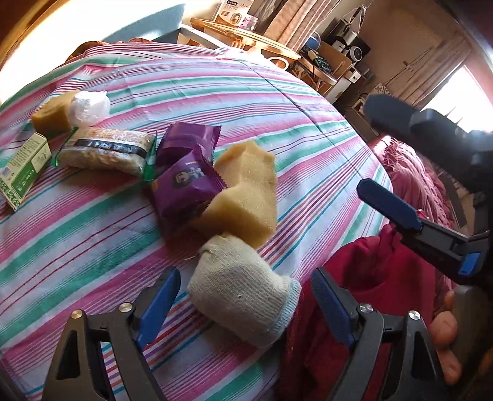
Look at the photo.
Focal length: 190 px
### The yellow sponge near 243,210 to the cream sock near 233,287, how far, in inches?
1.9 in

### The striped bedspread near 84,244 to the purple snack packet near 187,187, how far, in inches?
3.8 in

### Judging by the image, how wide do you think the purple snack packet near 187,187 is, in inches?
2.1 in

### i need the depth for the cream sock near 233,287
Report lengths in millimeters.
103 mm

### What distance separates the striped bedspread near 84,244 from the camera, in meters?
0.108 m

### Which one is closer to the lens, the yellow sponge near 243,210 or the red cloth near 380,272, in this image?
The yellow sponge

